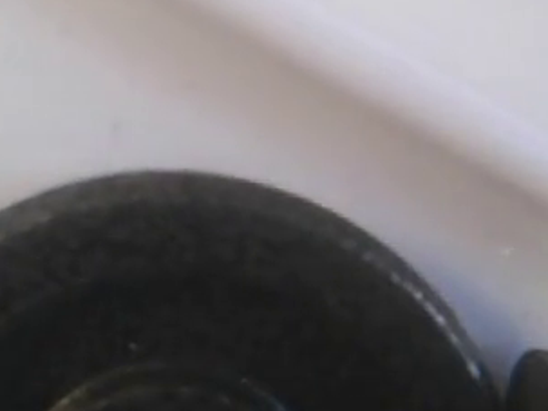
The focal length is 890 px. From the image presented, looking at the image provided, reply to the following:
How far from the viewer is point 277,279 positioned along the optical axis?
10.0cm

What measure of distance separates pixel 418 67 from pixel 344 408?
0.139 feet

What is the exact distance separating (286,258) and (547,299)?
0.120 ft

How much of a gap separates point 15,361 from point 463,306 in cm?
5.5

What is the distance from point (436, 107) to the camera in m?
0.11

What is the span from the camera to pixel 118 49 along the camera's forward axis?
4.33 inches

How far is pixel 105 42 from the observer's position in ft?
0.36

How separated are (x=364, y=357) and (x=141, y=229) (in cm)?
2.9

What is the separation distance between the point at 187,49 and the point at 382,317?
1.58 inches

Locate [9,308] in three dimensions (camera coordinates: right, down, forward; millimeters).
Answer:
(-30, 12, 98)

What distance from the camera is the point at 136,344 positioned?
0.329 ft

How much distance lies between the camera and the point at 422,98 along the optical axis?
113 mm

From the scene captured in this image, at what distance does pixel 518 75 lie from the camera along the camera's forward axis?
0.11 metres

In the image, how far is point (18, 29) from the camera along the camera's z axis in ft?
0.36

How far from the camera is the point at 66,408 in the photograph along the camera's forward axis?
0.330 ft

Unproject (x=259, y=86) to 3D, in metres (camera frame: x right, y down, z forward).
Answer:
(-0.002, -0.015, 0.112)

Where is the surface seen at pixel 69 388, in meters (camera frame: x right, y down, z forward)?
(-0.023, 0.021, 0.100)
